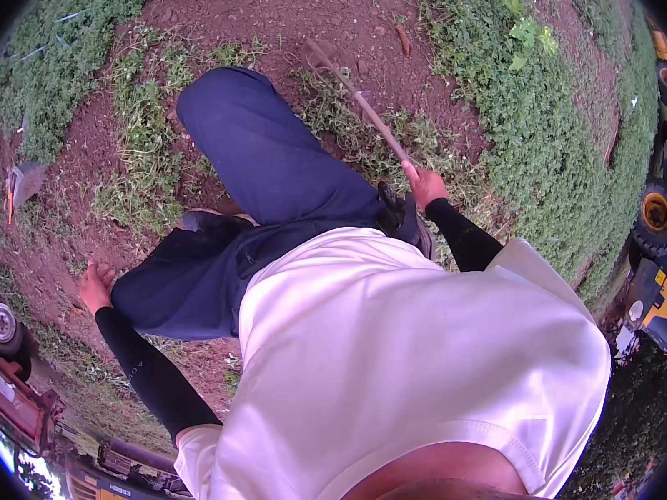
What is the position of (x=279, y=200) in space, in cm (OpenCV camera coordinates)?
(-8.0, -7.3, 36.7)

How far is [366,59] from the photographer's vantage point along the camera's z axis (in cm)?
59.7

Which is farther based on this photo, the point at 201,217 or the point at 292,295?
the point at 201,217

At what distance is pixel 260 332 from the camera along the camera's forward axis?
0.974 feet

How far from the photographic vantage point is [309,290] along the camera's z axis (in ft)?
0.95

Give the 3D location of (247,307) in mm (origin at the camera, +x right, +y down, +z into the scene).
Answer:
(-121, 81, 338)

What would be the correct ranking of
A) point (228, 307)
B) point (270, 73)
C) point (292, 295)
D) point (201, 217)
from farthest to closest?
point (201, 217), point (270, 73), point (228, 307), point (292, 295)

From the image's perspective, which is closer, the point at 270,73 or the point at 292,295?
the point at 292,295

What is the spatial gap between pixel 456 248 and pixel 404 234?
15.0 cm

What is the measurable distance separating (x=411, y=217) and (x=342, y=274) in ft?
0.56

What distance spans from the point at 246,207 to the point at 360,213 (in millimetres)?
186

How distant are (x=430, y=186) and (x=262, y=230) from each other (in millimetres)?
358

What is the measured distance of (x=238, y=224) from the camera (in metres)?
0.67

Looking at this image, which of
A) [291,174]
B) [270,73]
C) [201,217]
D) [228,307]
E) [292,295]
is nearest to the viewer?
[292,295]

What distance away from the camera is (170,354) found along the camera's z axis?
3.381 ft

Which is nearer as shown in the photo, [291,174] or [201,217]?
[291,174]

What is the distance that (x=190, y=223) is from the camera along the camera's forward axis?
2.380 ft

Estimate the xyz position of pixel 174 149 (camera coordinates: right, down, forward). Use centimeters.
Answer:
(-47.2, -29.5, 60.8)

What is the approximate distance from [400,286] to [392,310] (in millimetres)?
31

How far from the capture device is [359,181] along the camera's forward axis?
416 millimetres

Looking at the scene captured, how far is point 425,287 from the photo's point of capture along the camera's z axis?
8.98 inches

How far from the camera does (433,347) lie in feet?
0.56

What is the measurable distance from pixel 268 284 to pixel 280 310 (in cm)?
4.5
